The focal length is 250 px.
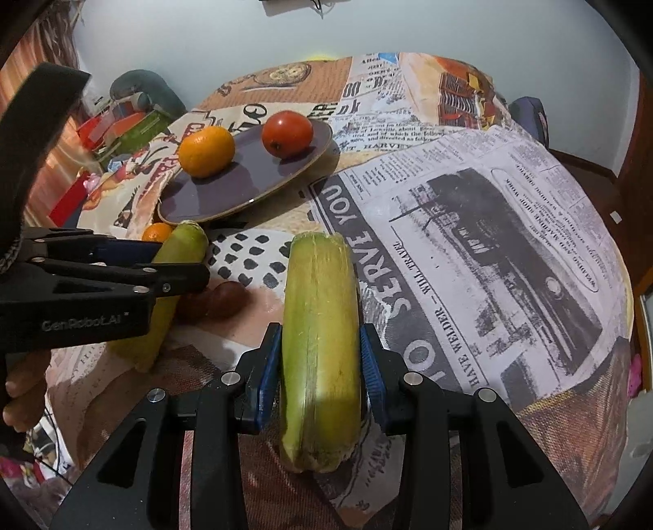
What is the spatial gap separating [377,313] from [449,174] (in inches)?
5.33

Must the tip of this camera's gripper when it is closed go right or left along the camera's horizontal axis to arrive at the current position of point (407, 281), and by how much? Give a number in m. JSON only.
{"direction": "right", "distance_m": 0.049}

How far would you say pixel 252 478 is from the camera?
8.8 centimetres

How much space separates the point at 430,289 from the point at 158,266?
0.489 ft

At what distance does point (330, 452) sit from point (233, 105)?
56.1 cm

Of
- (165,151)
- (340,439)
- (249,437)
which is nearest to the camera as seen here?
(340,439)

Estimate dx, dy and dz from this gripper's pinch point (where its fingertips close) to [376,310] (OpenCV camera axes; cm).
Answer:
(3.0, -1.5, 0.4)

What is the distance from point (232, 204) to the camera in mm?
199

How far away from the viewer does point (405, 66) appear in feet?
1.095

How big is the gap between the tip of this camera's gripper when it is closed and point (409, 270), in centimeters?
6.5

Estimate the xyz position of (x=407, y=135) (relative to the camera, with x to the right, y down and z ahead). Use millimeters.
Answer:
(92, -141, 226)

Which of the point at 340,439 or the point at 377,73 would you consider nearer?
the point at 340,439

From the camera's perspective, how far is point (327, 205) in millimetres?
191

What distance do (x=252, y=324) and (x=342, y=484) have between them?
101 mm

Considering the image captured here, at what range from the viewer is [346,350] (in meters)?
0.098

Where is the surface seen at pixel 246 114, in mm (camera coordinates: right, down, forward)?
(-138, -295, 398)

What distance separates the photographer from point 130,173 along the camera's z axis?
0.319 meters

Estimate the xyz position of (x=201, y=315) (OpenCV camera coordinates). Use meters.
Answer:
(-0.074, 0.029, 0.145)

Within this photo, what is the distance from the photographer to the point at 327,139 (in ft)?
0.679

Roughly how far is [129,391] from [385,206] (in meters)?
0.222

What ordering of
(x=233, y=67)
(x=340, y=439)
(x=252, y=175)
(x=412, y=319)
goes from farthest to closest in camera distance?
(x=233, y=67), (x=252, y=175), (x=412, y=319), (x=340, y=439)

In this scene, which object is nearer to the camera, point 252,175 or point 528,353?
point 528,353

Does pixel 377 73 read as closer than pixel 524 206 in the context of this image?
No

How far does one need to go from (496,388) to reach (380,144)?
0.742 ft

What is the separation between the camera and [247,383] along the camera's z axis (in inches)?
3.00

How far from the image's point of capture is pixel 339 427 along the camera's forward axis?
82mm

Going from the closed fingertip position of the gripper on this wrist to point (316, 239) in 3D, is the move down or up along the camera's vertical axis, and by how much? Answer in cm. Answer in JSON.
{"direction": "up", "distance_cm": 5.3}
